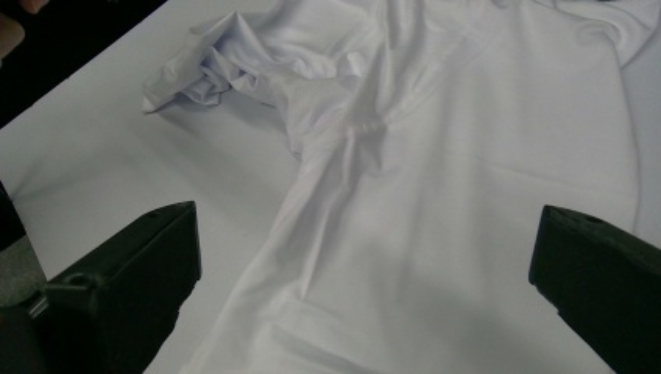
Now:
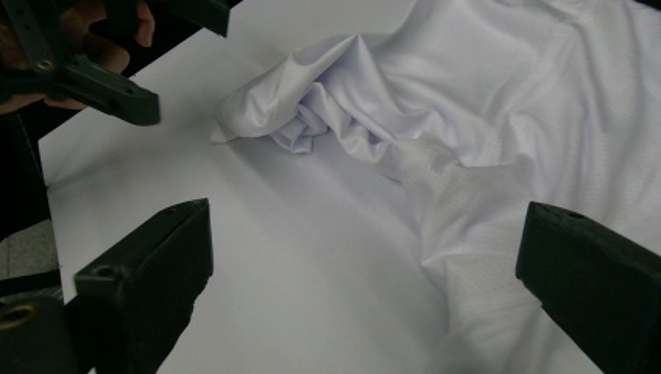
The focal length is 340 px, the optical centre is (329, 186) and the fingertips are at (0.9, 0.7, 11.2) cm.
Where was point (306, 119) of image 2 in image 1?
[210, 78]
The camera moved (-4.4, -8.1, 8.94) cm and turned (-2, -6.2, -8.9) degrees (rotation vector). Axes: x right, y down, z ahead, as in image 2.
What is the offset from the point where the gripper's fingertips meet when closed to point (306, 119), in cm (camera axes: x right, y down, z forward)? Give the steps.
In image 1: (210, 78)
Lens distortion: small
Corrected for the turn = (210, 78) rotated by (2, 6.2, 8.9) degrees = (267, 54)
Disparity in y = 54 − 119 = -65 px
Pixels from centre = 54 − 186 = -132 px
Depth = (focal length × move down − pixels from centre × move ahead) / disparity = (340 × (-8.1) − (-132) × 8.94) / (-65) = (-2754 − (-1180.08)) / (-65) = -1573.92 / (-65) = 24.2 cm
Right of the camera = (x − centre x) × depth / focal length = (306 − 329) × 24.2 / 340 = -1.6 cm
Down from the camera = (y − centre y) × depth / focal length = (119 − 186) × 24.2 / 340 = -4.8 cm
From the fingertips = (right, down, depth) − fingertips = (-1.6, -4.8, 24.2) − (0.9, 0.7, 11.2) = (-2.5, -5.5, 13.0) cm
Between the fingers? no
